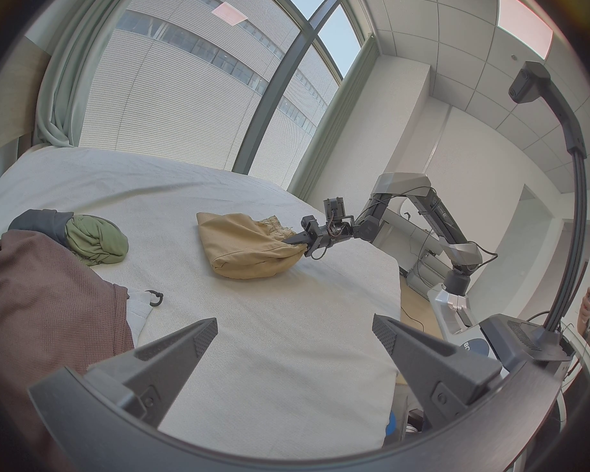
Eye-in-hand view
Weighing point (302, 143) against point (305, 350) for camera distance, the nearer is point (305, 350).
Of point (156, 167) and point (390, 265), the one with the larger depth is point (390, 265).
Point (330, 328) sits 303 millimetres from the camera.
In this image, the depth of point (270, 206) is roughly 867 millimetres.
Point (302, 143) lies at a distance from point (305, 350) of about 2084 millimetres.
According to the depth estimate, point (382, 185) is 407 millimetres from the camera.
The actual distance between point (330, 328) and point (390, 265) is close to 834 millimetres.
